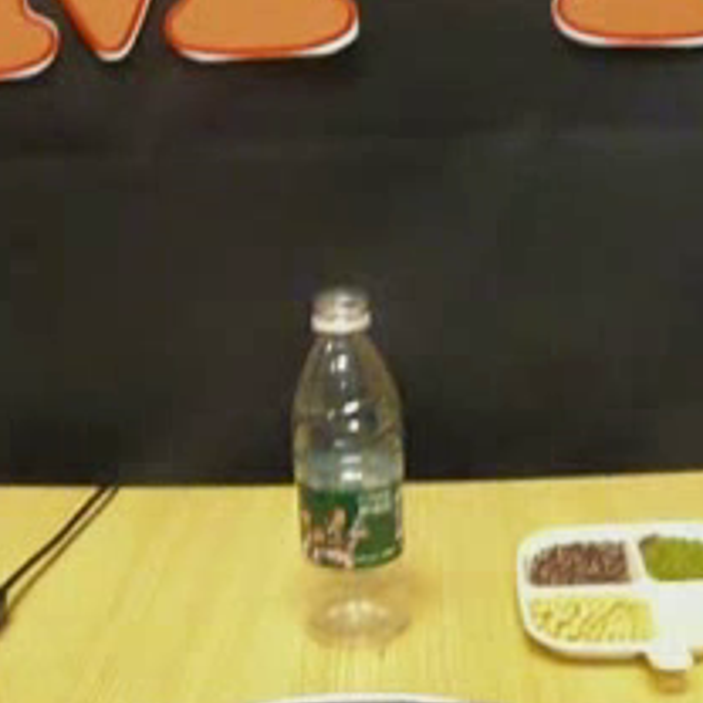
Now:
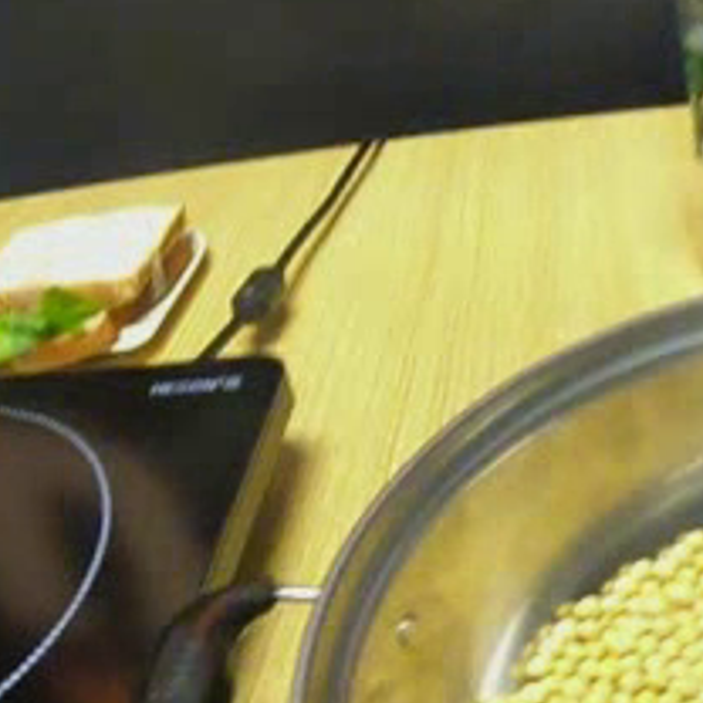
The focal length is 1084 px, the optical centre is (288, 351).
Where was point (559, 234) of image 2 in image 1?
[213, 592]
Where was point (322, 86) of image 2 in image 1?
[74, 421]
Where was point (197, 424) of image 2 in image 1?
out of view
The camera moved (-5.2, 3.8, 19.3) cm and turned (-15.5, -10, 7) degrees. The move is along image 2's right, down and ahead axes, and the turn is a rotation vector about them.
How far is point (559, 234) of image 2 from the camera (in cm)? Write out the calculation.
In image 1: (213, 592)
Lens distortion: too large to triangulate
Estimated depth ~ 50.9 cm
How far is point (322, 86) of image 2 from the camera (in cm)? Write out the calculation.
In image 1: (74, 421)
Lens distortion: too large to triangulate
Estimated depth ~ 72.8 cm
